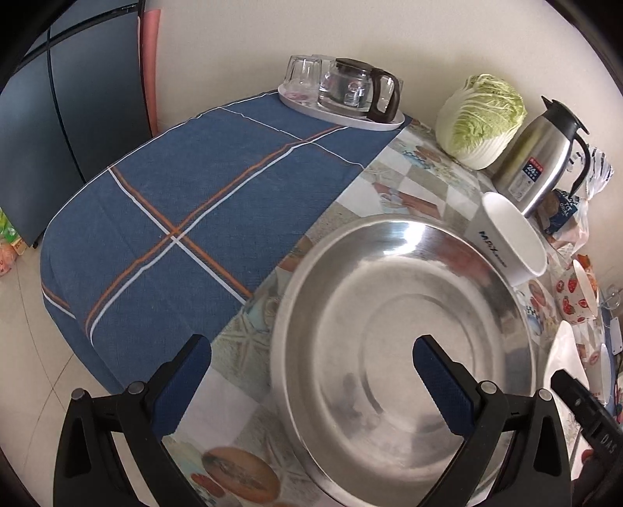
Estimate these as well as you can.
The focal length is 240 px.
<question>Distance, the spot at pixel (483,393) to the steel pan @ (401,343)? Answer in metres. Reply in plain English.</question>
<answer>About 0.109 m.</answer>
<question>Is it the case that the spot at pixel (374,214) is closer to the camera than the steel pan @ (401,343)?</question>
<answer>no</answer>
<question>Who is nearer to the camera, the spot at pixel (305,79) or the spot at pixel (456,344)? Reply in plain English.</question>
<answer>Going with the spot at pixel (456,344).</answer>
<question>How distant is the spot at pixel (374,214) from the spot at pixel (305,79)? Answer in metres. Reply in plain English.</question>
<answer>My estimate is 0.350 m.</answer>
